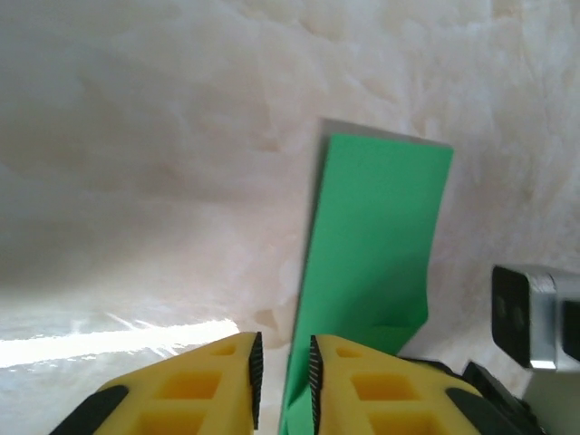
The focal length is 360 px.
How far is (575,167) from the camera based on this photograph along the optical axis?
0.31 meters

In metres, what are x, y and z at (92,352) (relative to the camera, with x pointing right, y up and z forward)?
(-0.060, -0.042, 0.112)

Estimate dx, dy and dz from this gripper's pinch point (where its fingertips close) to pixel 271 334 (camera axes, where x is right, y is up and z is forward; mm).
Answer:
(-6, -15, 60)

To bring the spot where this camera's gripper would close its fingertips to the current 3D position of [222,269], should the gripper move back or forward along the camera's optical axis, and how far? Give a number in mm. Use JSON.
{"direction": "forward", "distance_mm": 37}

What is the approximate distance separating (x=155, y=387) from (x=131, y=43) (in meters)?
0.09

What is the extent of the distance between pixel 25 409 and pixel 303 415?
0.12 metres

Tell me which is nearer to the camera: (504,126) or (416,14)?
(416,14)

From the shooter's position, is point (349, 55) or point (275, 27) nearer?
point (275, 27)

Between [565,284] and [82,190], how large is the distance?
0.18 m

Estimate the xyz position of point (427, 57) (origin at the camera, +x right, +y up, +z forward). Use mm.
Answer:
(66, 75, 164)

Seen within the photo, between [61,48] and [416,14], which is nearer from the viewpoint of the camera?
[61,48]

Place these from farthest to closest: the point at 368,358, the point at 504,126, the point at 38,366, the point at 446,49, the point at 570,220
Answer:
1. the point at 570,220
2. the point at 504,126
3. the point at 446,49
4. the point at 38,366
5. the point at 368,358

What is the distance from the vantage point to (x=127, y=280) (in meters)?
0.11

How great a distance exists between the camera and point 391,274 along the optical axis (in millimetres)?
191

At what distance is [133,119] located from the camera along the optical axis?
0.332 feet

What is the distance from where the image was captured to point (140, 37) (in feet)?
0.32

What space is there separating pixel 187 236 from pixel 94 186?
3.3cm

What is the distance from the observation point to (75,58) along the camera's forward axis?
0.294ft

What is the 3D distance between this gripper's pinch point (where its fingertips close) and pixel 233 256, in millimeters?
48

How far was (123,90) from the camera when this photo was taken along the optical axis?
0.320 ft

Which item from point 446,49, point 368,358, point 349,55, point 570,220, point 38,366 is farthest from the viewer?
point 570,220

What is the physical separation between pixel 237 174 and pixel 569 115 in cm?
28.4

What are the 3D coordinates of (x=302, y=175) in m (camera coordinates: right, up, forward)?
(0.007, 0.018, 0.140)

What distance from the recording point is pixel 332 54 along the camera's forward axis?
134 mm

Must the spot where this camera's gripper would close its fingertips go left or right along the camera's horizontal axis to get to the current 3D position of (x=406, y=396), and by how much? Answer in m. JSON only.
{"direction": "right", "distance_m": 0.023}

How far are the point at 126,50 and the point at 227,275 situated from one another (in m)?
0.08

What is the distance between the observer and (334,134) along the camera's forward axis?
143mm
